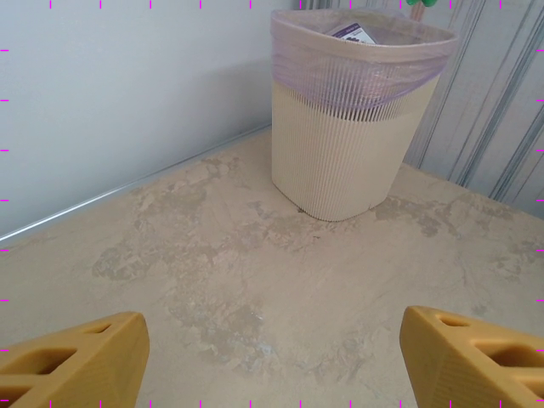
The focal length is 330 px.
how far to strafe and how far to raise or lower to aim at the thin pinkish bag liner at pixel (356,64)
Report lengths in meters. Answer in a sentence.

0.105m to the right and 0.046m up should do it.

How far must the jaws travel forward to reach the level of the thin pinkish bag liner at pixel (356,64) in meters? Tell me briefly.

About 0.372m.

